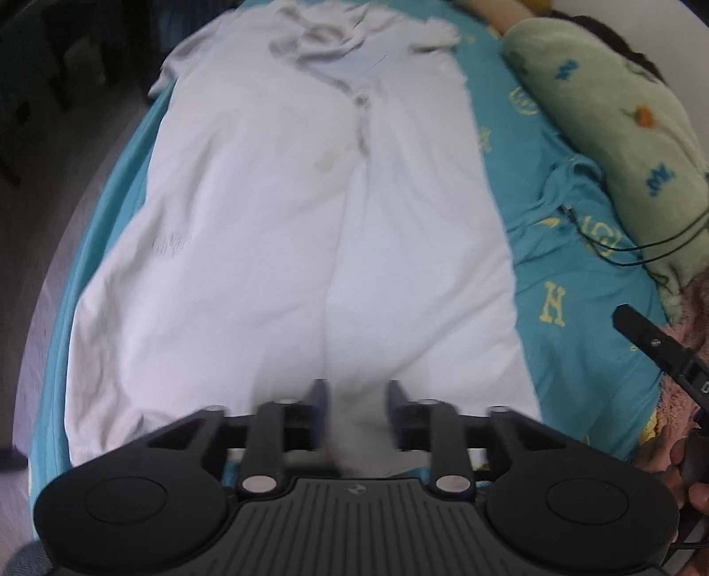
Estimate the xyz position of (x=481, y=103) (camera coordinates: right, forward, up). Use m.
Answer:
(0.184, 0.394, 0.304)

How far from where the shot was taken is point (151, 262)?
0.205 meters

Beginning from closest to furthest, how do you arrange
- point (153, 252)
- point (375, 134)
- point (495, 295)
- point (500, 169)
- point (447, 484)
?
point (447, 484) < point (153, 252) < point (495, 295) < point (375, 134) < point (500, 169)

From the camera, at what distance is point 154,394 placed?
0.616ft

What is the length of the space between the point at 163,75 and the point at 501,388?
0.505 metres

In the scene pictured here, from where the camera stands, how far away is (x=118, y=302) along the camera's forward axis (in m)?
0.190

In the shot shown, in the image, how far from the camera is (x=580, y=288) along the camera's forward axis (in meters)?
0.328

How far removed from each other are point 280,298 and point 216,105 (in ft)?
0.728

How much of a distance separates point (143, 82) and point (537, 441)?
1110mm

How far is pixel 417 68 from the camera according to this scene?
13.76 inches

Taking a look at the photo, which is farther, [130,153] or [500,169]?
[500,169]

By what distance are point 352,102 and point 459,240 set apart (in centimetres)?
18.9

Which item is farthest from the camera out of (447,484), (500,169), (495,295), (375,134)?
(500,169)

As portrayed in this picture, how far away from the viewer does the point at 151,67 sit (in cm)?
60.6

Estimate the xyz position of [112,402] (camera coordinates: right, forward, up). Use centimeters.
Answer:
(-16.9, 17.5, -6.4)

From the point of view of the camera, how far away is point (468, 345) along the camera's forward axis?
229mm

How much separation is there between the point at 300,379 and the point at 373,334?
5.8cm

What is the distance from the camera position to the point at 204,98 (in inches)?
10.46

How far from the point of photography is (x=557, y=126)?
17.99 inches

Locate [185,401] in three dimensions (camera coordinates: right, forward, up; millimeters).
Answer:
(-113, 191, -61)

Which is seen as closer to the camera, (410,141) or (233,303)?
(233,303)

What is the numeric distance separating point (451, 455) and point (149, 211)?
249 millimetres
